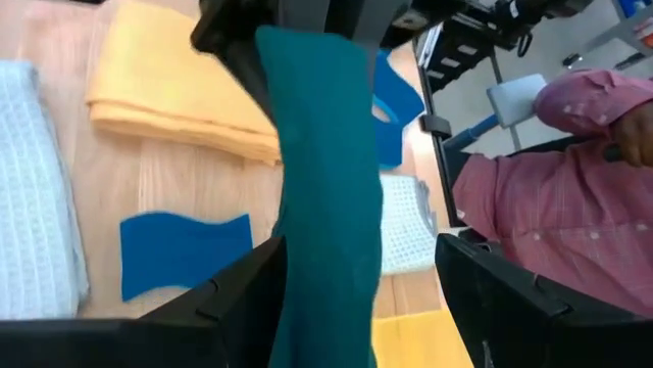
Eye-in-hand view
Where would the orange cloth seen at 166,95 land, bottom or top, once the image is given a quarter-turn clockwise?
Top
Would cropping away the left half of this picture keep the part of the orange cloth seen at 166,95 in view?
No
